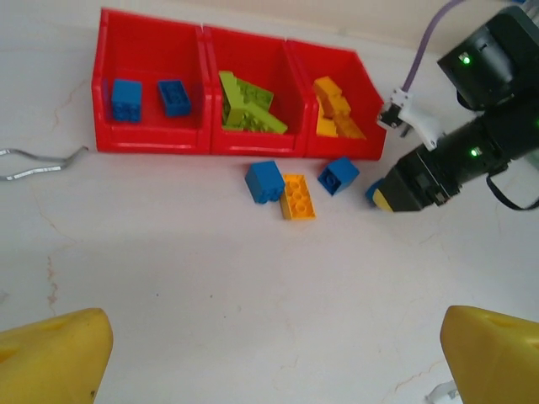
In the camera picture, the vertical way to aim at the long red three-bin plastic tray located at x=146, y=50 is up.
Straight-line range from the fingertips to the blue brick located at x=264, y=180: 29.8 centimeters.
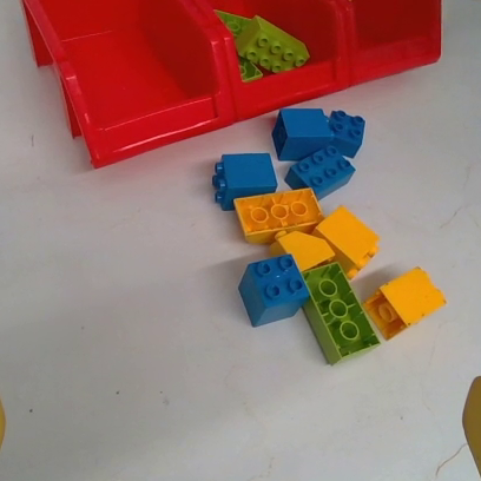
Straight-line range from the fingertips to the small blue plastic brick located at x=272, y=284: 19.9 centimeters.
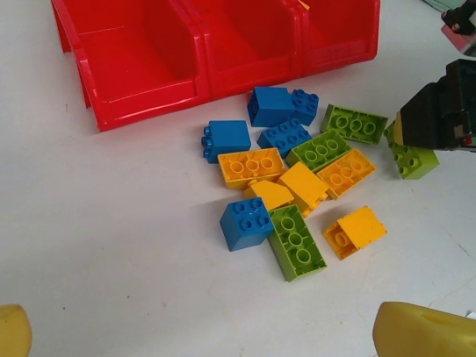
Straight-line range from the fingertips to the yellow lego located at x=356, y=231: 25.8 centimeters.
